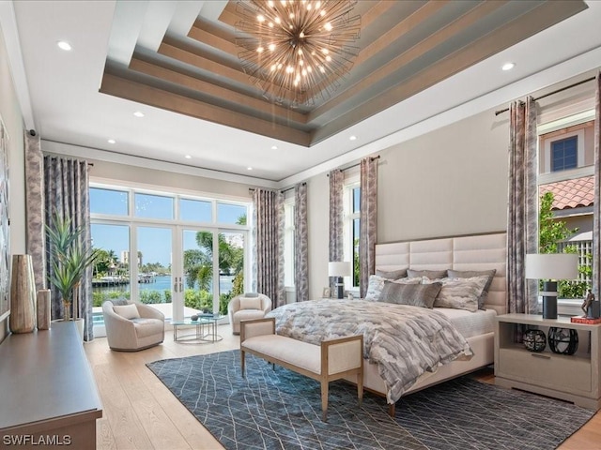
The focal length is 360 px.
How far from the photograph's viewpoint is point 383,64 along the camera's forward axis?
437cm

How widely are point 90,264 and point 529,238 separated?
608cm

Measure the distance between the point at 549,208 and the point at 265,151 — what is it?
4.17 meters

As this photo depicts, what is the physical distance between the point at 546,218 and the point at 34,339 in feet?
15.4

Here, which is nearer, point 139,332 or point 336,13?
point 336,13

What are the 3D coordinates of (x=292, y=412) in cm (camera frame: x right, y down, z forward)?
(-7, 155, 300)

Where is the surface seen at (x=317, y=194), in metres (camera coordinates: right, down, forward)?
(0.34, -0.60, 7.20)

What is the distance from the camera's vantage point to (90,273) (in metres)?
5.83

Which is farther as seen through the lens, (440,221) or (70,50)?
(440,221)

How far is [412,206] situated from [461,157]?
96 centimetres

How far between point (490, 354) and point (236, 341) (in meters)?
3.62

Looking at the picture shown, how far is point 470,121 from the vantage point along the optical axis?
15.1ft

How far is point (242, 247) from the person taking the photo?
8.04m

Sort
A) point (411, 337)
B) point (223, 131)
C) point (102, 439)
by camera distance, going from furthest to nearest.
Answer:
point (223, 131), point (411, 337), point (102, 439)

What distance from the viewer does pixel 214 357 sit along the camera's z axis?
15.5ft

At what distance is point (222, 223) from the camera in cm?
770

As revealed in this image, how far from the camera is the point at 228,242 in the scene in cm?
782

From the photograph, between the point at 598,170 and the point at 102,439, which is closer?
the point at 102,439

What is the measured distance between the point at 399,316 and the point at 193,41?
355 cm

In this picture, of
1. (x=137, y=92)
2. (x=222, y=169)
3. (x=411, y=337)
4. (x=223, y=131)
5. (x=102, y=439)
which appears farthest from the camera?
(x=222, y=169)

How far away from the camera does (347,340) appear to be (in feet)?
9.82

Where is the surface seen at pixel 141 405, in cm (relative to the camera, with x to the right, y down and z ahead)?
(-139, 158, 319)

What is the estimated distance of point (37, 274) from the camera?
489 centimetres
